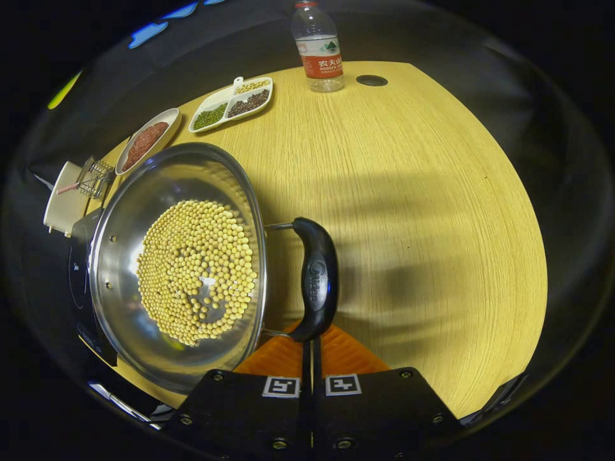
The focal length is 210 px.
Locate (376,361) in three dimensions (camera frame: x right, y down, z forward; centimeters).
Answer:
(3.5, 7.5, 8.0)

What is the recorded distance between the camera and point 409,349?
13.4cm

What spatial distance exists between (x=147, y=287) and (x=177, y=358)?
112 mm

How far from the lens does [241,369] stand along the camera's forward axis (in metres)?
0.07

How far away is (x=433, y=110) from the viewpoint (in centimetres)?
21.7

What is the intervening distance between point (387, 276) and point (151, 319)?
28.0 cm

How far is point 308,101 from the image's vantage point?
26.4cm

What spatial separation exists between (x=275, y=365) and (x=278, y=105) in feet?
1.19

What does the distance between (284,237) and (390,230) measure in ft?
0.32

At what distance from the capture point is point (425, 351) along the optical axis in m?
0.13

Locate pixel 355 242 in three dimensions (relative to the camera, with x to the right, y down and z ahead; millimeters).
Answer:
(42, 12, 177)

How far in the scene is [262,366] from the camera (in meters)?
0.08

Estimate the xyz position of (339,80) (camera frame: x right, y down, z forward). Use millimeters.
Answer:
(53, -278, 247)

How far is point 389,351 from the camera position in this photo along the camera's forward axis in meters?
0.14

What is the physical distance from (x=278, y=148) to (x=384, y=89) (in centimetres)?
22.4

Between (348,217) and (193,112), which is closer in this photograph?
(348,217)

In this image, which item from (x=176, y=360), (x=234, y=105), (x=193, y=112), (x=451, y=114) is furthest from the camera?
(x=193, y=112)

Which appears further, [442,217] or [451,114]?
[451,114]

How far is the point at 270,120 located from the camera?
26.0 cm

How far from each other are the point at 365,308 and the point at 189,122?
1.575 ft

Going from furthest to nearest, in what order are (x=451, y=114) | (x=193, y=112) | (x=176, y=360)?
1. (x=193, y=112)
2. (x=451, y=114)
3. (x=176, y=360)

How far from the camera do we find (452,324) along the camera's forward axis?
0.13 meters
